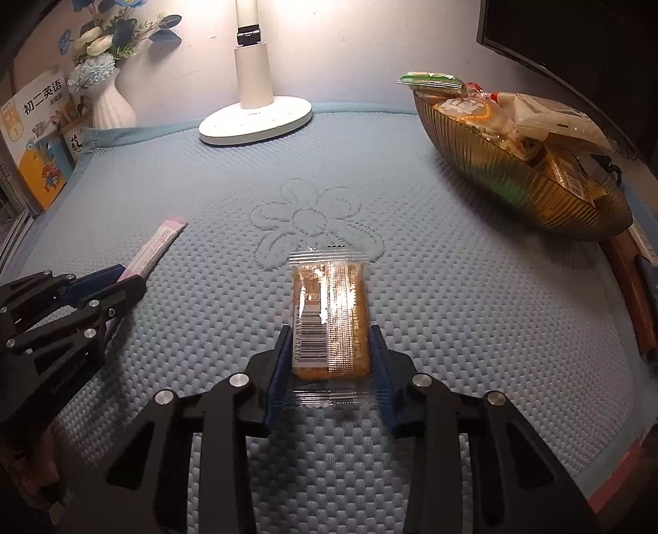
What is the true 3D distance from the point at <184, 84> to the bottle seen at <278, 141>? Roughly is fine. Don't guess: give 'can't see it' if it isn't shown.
can't see it

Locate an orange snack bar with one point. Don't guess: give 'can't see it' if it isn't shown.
<329, 304>

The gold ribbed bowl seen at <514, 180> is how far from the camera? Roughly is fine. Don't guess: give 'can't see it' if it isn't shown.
13 centimetres

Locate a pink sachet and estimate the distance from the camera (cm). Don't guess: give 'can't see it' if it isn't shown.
<158, 244>, 17 centimetres

